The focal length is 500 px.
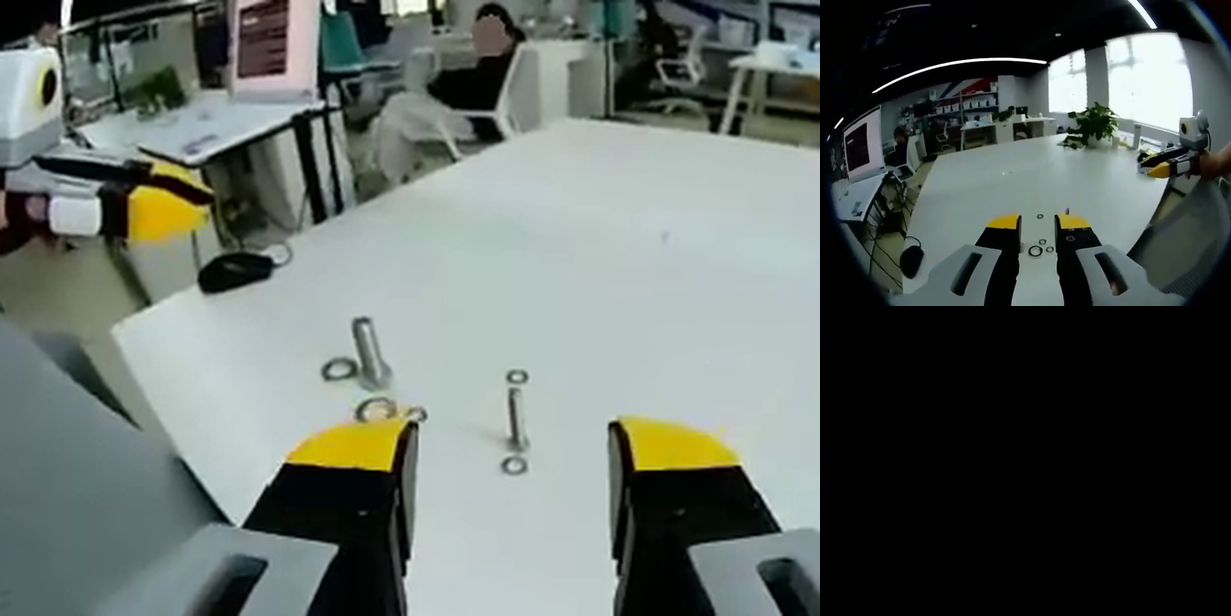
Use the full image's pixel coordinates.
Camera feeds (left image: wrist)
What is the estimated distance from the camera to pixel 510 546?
29.3 centimetres

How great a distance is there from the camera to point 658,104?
3775 mm

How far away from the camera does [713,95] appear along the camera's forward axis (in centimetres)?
371.3

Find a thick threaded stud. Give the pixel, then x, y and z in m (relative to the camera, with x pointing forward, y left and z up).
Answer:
(368, 351), at (0.435, 0.037, -0.039)

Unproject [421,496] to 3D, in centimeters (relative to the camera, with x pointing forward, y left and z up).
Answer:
(34.0, -0.4, -13.7)

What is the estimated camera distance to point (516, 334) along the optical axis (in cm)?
48.5

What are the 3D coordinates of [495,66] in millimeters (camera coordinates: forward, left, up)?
(2255, -405, 1201)

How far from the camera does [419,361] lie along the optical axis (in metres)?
0.47

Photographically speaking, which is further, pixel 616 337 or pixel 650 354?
pixel 616 337

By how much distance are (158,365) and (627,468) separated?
1.783 feet

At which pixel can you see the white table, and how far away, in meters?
[738, 275], 0.483 meters

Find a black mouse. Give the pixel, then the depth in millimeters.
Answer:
(238, 268), 652 millimeters

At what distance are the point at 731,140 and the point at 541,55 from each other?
2.76m

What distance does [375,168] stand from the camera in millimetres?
2715

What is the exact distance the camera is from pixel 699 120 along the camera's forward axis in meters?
3.38

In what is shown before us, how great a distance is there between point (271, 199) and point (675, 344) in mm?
2328

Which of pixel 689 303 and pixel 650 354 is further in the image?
pixel 689 303

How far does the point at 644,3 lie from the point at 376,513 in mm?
5700

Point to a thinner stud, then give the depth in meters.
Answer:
[516,405], 0.341 meters

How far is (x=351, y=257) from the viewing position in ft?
2.26

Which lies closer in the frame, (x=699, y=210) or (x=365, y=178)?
(x=699, y=210)
